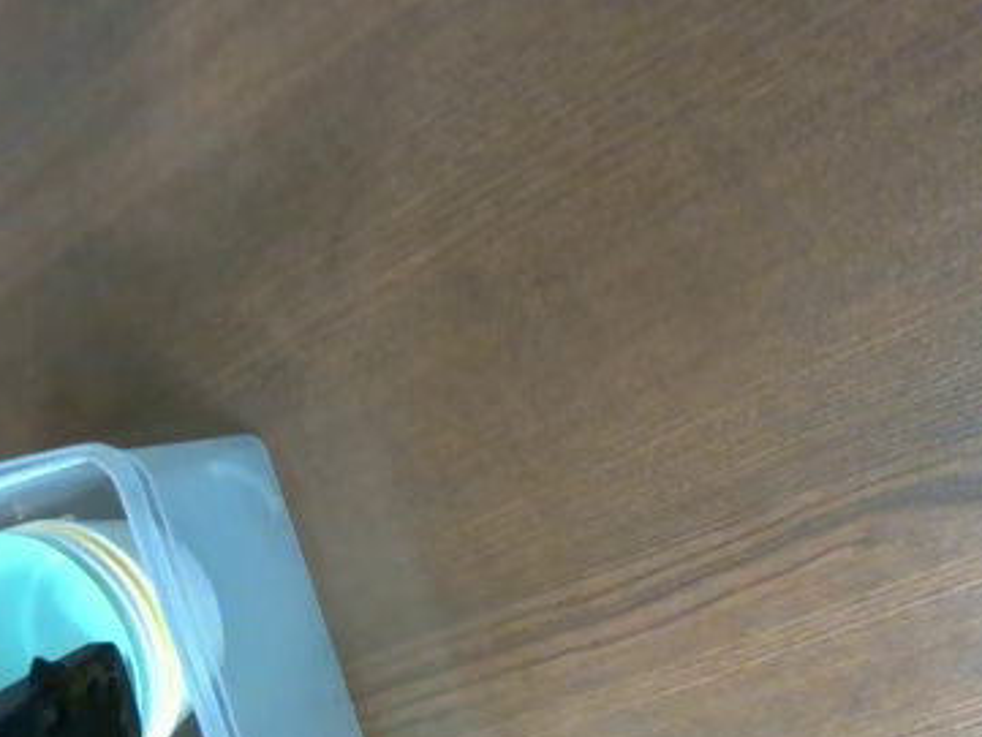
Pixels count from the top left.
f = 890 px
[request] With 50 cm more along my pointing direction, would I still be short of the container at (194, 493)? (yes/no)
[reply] No
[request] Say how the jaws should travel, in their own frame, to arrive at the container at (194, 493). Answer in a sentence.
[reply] Go 14.1 cm left, 11.3 cm down and 21.6 cm forward.
